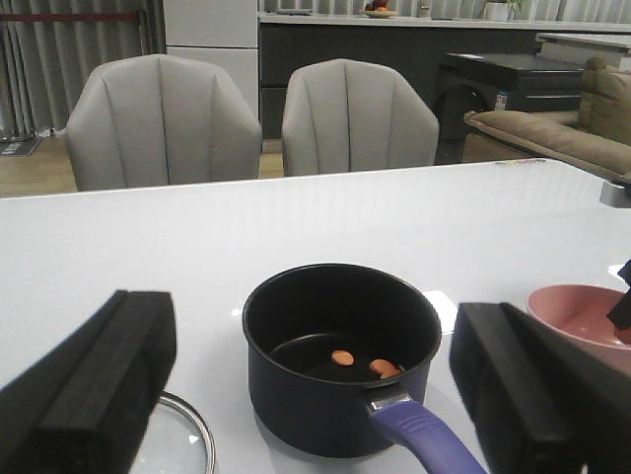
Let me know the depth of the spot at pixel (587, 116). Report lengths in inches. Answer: Roughly 70.0 inches from the viewpoint.
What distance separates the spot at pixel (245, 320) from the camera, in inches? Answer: 15.9 inches.
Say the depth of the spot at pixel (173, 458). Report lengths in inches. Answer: 15.1 inches from the camera.
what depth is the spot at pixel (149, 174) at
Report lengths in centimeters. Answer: The spot at pixel (149, 174) sits about 129.2 centimeters away.
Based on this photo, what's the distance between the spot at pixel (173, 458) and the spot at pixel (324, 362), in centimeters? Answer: Roughly 16.2 centimeters in a straight line.
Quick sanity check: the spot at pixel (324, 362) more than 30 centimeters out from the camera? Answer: Yes
